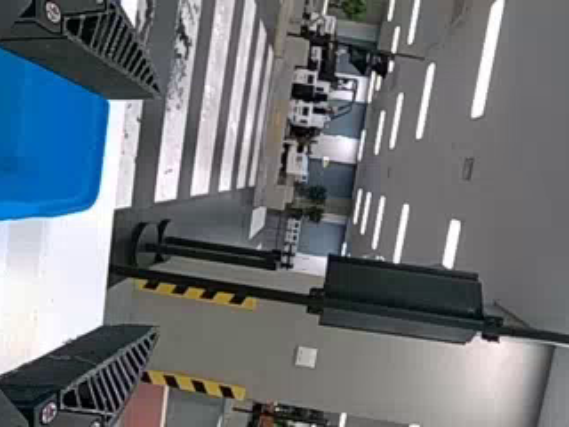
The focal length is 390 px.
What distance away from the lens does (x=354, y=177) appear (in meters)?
11.096

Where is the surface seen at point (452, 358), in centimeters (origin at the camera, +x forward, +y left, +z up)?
(228.6, -102.2, -88.3)

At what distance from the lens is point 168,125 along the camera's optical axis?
8.418 feet

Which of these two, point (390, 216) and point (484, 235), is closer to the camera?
point (484, 235)

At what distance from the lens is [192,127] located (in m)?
3.014

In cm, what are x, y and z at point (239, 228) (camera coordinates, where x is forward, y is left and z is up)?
(546.5, 62.9, -21.2)

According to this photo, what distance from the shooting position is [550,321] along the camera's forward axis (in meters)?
2.347

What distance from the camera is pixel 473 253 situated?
3571mm

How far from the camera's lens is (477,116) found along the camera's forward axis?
3.962 metres

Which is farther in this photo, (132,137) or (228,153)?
(228,153)

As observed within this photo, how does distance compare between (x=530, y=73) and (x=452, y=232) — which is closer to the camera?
(x=530, y=73)

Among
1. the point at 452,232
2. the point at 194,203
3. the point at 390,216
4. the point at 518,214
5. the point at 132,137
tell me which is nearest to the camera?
the point at 132,137

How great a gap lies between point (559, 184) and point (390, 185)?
5456mm

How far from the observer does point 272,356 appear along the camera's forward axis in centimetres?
239.1

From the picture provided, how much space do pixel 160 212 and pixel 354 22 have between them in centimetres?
970.7

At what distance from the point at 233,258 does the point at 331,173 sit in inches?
352.74

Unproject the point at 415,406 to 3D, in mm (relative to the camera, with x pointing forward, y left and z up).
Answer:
(2322, -804, -1188)

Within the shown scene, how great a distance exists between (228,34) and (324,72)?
5228 mm

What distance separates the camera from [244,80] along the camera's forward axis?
440.5cm

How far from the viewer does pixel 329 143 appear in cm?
1099.5

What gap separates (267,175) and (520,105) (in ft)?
14.400

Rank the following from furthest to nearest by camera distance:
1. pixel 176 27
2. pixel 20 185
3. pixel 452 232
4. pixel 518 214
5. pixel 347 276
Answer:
pixel 452 232, pixel 518 214, pixel 176 27, pixel 347 276, pixel 20 185

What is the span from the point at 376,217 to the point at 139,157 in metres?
7.123
